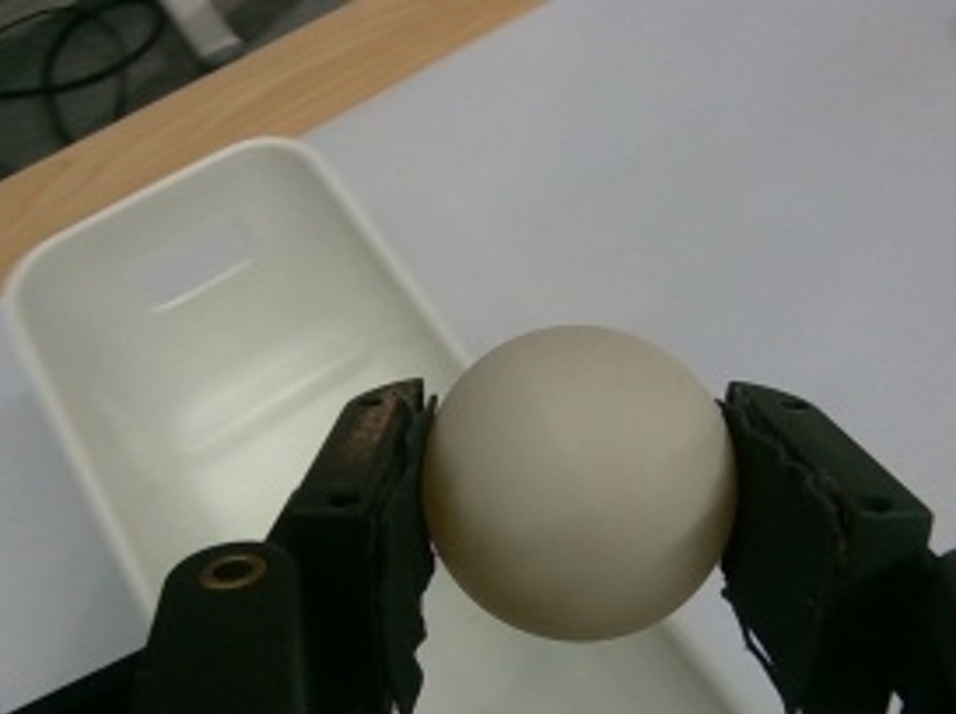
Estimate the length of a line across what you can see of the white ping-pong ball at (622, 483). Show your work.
Physical span: about 3.3 cm
Edge pixels: (425, 483), (733, 483)
Span in pixels = 733 - 425 = 308 px
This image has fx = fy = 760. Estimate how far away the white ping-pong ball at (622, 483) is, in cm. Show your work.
Depth = focal length * physical span / span in pixels = 760 * 3.3 / 308 = 8.1 cm
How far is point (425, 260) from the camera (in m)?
0.327
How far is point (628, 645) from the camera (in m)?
0.251
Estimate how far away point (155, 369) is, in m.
0.272
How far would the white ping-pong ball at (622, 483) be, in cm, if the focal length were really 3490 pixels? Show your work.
Depth = focal length * physical span / span in pixels = 3490 * 3.3 / 308 = 37.4 cm
